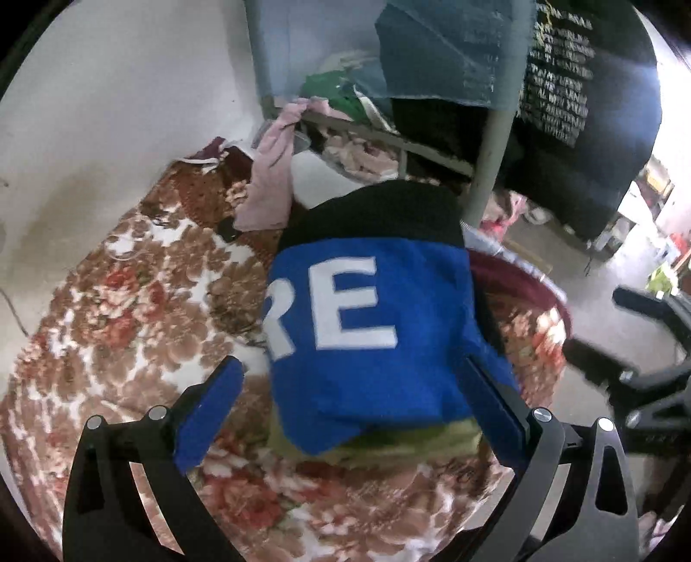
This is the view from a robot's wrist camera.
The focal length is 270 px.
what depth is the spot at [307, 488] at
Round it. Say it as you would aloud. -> Thirty-four centimetres
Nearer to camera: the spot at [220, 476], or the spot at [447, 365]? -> The spot at [447, 365]
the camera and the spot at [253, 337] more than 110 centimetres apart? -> No
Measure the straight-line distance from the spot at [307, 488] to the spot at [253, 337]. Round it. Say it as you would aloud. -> Thirty-two centimetres
